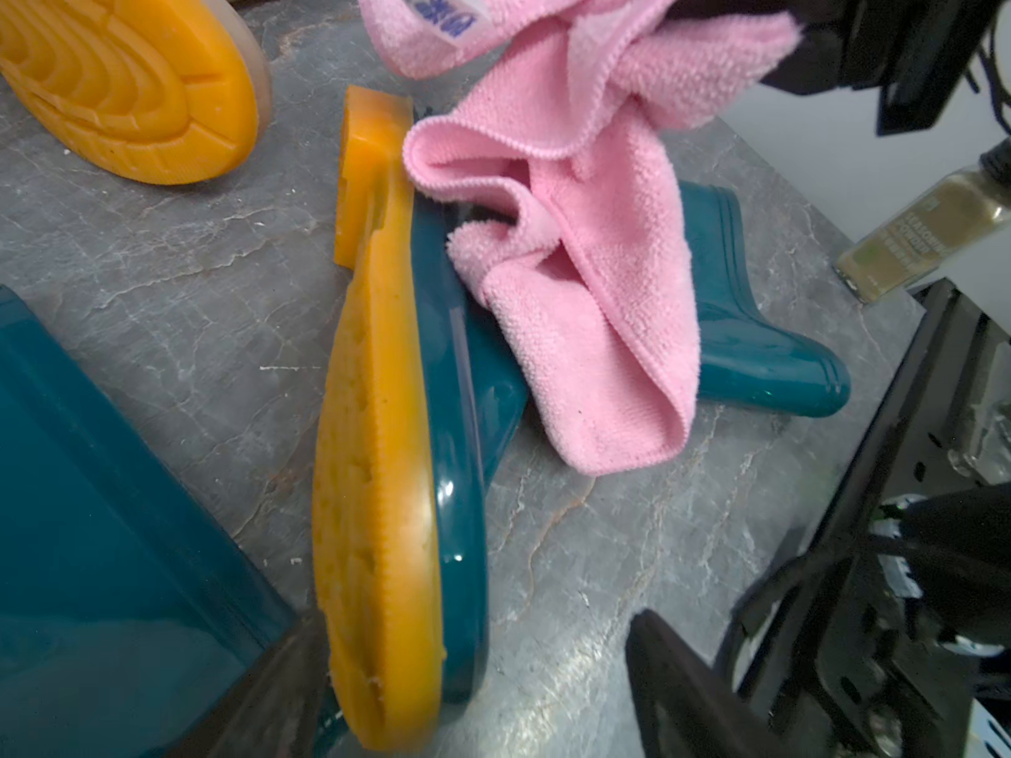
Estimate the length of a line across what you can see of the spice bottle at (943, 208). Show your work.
Actual span ≈ 4.2 cm
Edges: (931, 189), (967, 245)
Span in pixels = √((967 − 931)² + (245 − 189)²) = 67 px
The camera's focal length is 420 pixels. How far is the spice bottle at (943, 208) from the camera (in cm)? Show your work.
Depth = focal length × actual span / span in pixels = 420 × 4.2 / 67 = 26.3 cm
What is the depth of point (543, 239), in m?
0.138
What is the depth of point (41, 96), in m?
0.178
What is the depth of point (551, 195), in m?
0.146
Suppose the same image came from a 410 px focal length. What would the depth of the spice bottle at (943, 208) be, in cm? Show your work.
Depth = focal length × actual span / span in pixels = 410 × 4.2 / 67 = 25.7 cm
